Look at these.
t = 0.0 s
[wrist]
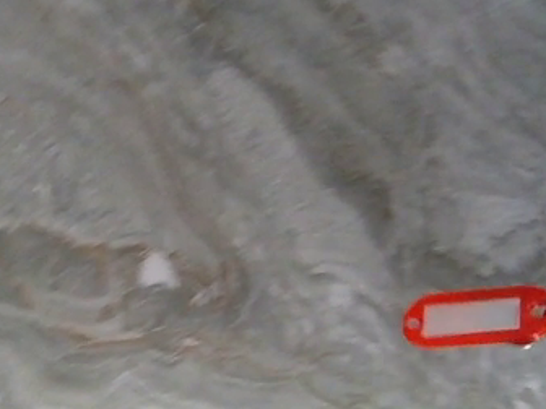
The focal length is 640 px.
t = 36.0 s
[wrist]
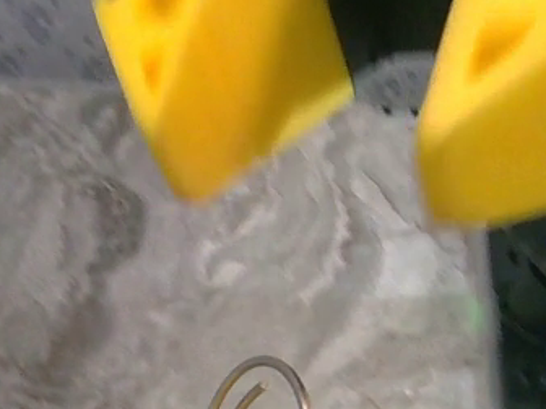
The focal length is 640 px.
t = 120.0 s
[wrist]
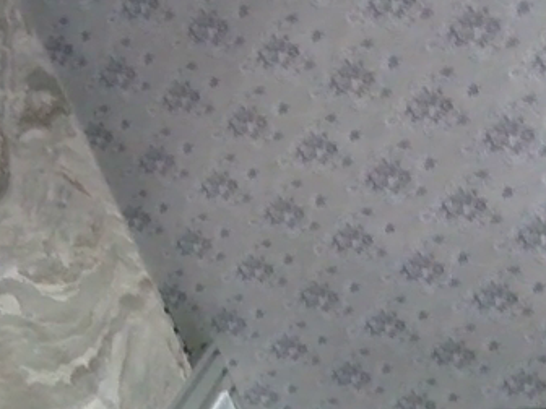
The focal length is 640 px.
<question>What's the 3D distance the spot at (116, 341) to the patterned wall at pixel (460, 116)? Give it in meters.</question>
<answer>0.437</answer>
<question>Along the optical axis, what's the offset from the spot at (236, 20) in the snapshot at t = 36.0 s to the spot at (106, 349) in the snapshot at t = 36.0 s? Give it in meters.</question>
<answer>0.371</answer>
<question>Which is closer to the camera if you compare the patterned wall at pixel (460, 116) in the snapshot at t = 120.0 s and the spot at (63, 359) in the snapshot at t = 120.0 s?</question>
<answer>spot at (63, 359) in the snapshot at t = 120.0 s</answer>
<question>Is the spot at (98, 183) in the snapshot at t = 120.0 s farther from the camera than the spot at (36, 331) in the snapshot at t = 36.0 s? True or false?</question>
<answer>true</answer>
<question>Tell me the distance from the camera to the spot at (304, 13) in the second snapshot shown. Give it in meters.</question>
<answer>0.122</answer>
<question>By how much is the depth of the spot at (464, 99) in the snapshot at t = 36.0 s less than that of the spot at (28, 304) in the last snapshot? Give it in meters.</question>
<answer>0.490</answer>
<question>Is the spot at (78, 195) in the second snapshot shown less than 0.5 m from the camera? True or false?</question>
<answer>false</answer>
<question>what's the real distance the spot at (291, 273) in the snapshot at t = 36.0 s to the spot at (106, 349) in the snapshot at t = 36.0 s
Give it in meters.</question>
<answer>0.163</answer>
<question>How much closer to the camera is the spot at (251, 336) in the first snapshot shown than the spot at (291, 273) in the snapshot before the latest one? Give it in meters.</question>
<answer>0.205</answer>
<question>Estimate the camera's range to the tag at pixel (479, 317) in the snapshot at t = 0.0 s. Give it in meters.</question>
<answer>0.204</answer>
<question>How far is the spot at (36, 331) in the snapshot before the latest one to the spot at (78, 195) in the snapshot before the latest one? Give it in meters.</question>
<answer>0.153</answer>
